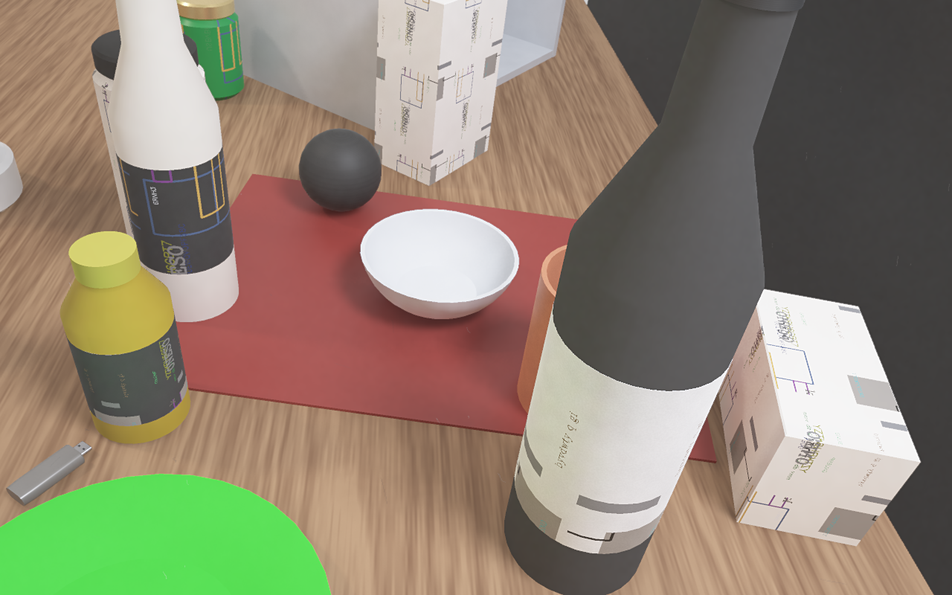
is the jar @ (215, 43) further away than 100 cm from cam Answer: no
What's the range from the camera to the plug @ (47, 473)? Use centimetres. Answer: 38.5 cm
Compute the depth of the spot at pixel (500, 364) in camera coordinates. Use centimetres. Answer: 49.6 cm
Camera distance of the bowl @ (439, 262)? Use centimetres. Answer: 56.7 cm
